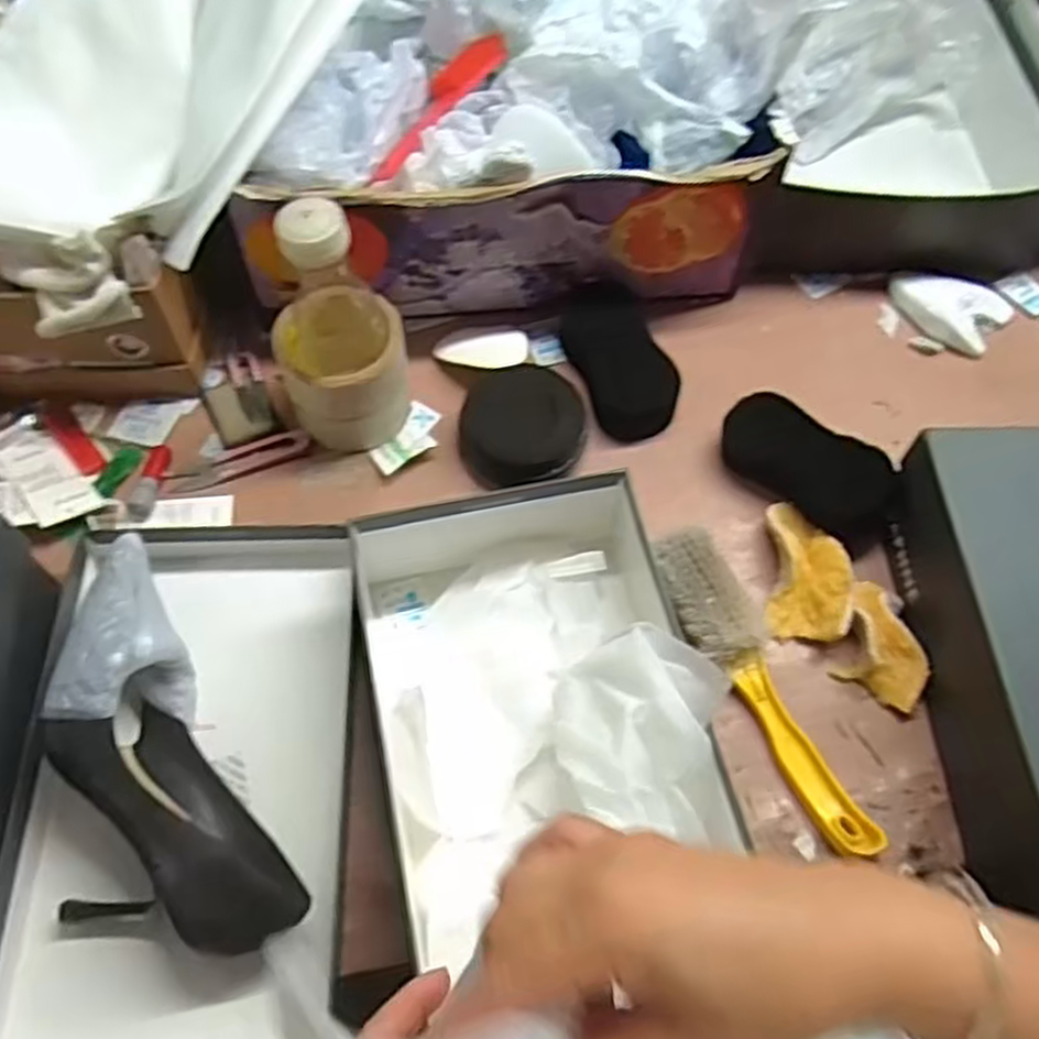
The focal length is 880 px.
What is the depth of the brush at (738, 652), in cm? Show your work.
Edges: (663, 537), (878, 858)
Actual size across the view ~ 24.7 cm
Size in the image = sqrt((878 - 663)**2 + (858 - 537)**2) = 386 px
Depth = focal length * actual size / size in the image = 880 * 24.7 / 386 = 56.3 cm
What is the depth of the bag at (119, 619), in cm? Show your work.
Edges: (116, 538), (116, 714)
Actual size across the view ~ 10.8 cm
Size in the image = 714 - 538 = 176 px
Depth = focal length * actual size / size in the image = 880 * 10.8 / 176 = 54.0 cm
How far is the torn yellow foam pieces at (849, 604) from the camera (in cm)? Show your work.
Edges: (768, 507), (910, 714)
Actual size across the view ~ 16.9 cm
Size in the image = sqrt((910 - 768)**2 + (714 - 507)**2) = 251 px
Depth = focal length * actual size / size in the image = 880 * 16.9 / 251 = 59.3 cm
